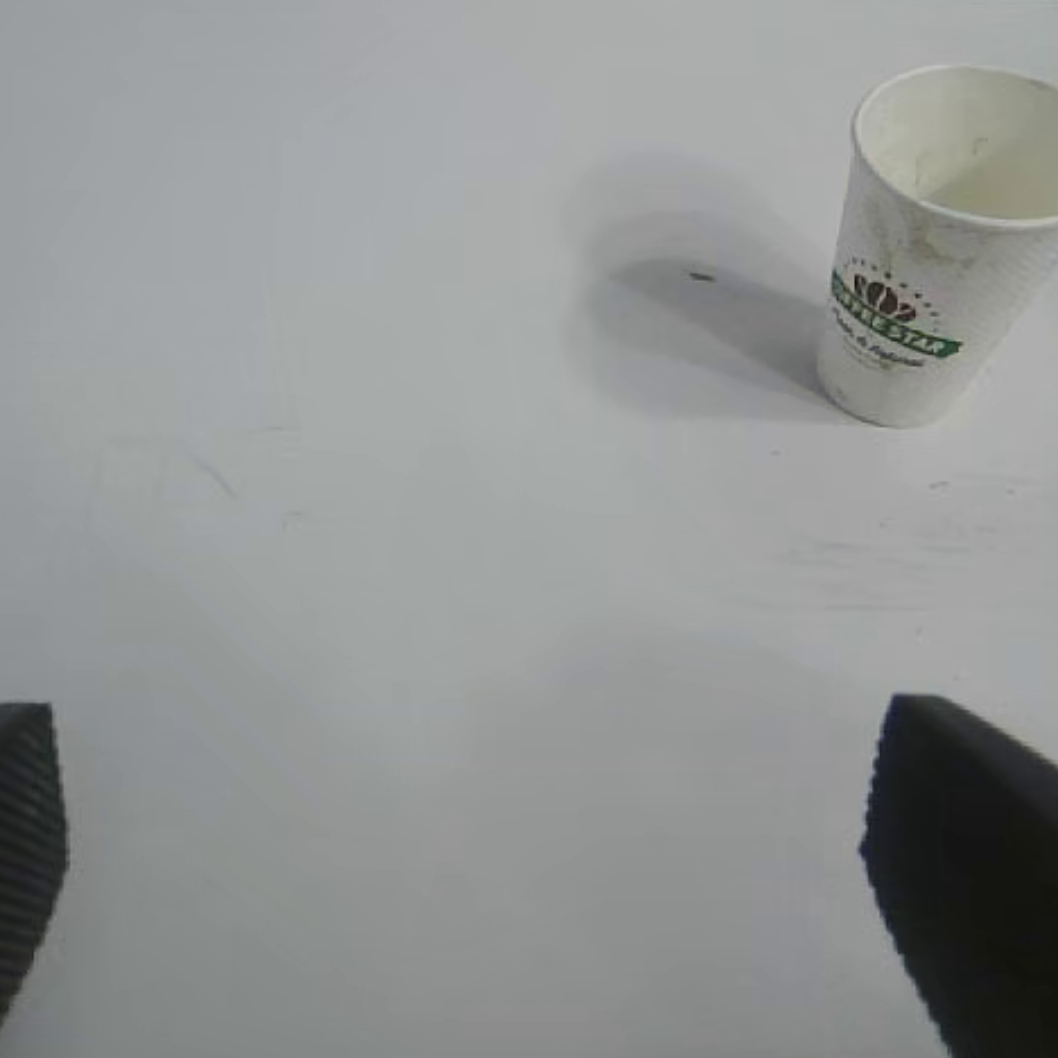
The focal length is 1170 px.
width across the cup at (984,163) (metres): 0.076
